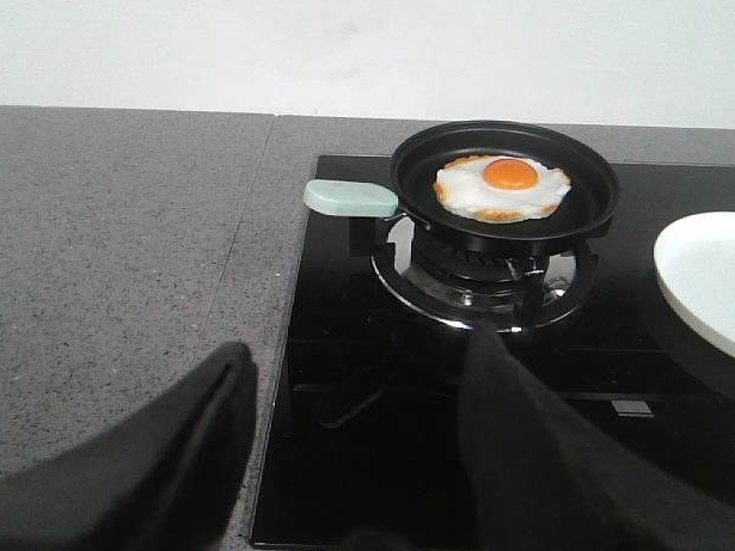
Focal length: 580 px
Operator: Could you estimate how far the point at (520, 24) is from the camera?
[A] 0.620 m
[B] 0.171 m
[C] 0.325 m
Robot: A
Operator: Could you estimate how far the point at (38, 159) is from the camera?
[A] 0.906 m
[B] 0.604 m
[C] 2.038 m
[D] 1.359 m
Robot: B
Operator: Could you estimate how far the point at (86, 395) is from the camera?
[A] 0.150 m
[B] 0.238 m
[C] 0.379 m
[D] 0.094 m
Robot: C
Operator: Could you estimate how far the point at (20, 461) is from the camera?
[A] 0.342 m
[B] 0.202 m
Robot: A
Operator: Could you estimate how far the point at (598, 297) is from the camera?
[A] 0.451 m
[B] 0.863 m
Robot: A
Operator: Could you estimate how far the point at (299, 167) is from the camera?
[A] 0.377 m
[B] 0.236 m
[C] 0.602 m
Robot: C
